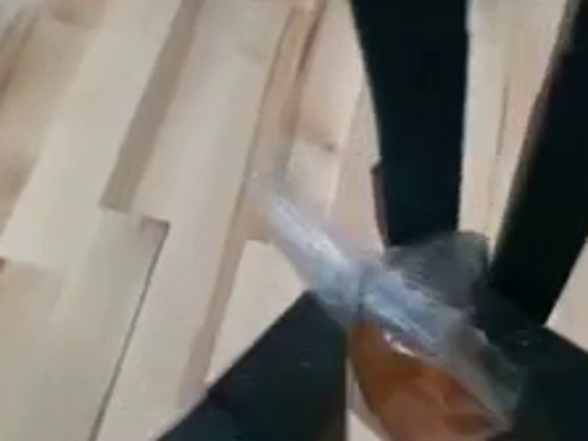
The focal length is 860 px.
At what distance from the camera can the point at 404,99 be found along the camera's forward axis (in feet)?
0.375

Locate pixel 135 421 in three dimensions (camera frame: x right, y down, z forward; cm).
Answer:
(-7.8, 9.9, 43.2)

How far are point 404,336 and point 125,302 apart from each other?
0.381m

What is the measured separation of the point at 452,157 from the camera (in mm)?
115

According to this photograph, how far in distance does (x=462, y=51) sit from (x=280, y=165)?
405mm

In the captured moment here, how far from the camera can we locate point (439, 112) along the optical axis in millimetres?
114

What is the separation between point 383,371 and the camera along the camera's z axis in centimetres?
10.1

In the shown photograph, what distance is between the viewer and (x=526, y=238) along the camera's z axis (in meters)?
0.114

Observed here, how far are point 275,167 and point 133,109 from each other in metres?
0.097

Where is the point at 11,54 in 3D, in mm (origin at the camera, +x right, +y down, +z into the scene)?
(-180, -106, 546)

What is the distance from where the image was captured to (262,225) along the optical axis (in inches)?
19.43

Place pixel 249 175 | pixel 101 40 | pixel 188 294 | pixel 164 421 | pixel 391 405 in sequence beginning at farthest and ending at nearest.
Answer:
pixel 101 40, pixel 249 175, pixel 188 294, pixel 164 421, pixel 391 405

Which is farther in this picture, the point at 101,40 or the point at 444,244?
the point at 101,40

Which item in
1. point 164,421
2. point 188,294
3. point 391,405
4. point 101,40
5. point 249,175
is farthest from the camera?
point 101,40

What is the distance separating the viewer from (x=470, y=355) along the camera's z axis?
0.300ft

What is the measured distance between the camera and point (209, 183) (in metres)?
0.505

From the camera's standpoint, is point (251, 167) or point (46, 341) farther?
point (251, 167)

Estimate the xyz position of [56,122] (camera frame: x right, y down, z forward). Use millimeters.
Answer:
(-143, -60, 520)

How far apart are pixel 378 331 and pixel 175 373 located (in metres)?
0.359

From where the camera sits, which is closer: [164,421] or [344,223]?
[164,421]

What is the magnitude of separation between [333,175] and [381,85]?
0.401 m

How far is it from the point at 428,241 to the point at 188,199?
15.44 inches

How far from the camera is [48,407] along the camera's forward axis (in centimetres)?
43.3
